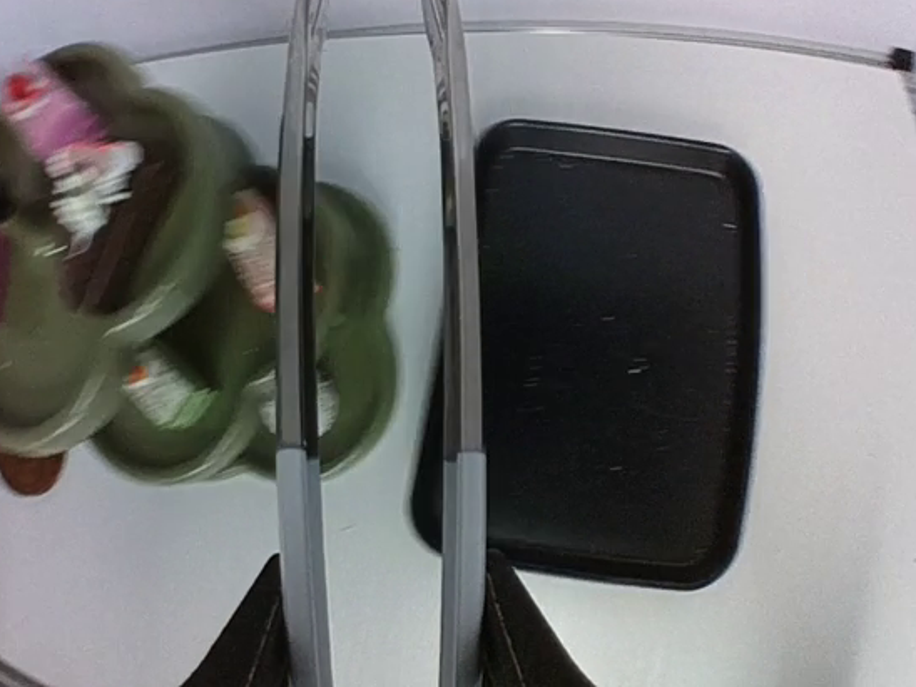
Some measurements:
Projected onto the approach axis, the distance from the fingertips to the black tray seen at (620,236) comes to 0.340 m.
Centering the tool tip on the black tray calls for a sideways translation of 0.186 m to the right.
